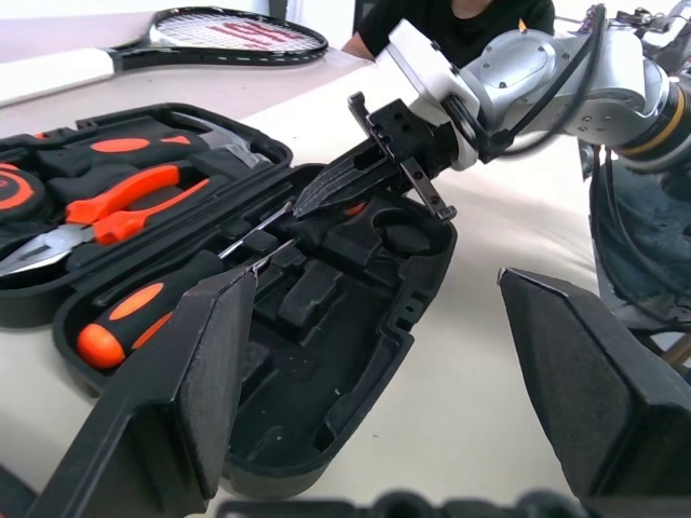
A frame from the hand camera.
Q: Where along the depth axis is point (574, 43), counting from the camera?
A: 25.8 centimetres.
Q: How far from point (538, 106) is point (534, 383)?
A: 21.9 centimetres.
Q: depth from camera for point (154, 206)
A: 26.1 centimetres.
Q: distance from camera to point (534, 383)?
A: 8.7 centimetres.
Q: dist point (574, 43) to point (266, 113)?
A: 31.2 centimetres.
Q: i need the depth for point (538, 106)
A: 25.5 centimetres.
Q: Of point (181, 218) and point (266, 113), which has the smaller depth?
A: Point (181, 218).
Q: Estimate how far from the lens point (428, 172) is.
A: 28.9 centimetres.
